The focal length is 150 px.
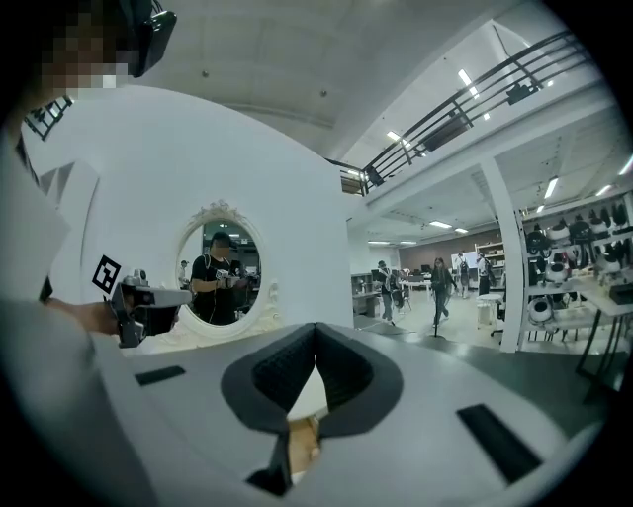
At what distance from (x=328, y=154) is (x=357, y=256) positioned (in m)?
3.699

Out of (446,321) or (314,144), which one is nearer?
(446,321)

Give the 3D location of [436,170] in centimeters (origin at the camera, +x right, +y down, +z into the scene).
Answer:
(179.6, -121.2, 173.0)

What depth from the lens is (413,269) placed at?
5753mm

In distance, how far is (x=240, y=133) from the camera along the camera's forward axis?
2.724 feet

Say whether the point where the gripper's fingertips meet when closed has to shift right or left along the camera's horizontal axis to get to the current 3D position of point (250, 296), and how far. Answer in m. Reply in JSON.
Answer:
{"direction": "left", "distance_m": 0.353}

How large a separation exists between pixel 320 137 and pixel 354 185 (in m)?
2.368

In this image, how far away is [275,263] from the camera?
2.654 feet

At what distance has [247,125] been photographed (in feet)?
2.836

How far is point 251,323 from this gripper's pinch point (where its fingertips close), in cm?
75.4

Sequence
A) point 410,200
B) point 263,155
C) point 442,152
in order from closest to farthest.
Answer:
point 263,155, point 442,152, point 410,200

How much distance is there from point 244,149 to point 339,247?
36.96 inches

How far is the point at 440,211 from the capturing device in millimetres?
3322

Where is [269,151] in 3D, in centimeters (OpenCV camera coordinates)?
(-33.1, -70.1, 90.4)

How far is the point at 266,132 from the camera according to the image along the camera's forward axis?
922 millimetres

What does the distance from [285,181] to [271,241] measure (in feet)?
1.360

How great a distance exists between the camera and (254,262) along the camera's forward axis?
778mm

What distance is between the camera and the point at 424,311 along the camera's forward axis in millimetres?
3771

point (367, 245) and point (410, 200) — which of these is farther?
point (367, 245)

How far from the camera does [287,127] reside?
3.932 meters

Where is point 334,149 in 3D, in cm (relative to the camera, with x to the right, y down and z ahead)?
(59.5, -343.7, 443.2)

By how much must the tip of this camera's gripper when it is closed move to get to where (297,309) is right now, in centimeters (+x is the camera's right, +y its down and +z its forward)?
(-10.7, 28.1, 71.8)

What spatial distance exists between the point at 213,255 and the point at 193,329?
0.393 m

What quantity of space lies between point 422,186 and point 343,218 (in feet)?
6.318

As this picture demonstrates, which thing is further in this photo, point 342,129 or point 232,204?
point 342,129

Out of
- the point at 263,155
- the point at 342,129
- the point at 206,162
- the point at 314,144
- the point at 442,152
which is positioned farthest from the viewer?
the point at 314,144

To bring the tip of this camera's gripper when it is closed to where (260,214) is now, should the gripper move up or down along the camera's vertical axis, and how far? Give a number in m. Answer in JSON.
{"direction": "up", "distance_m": 0.265}
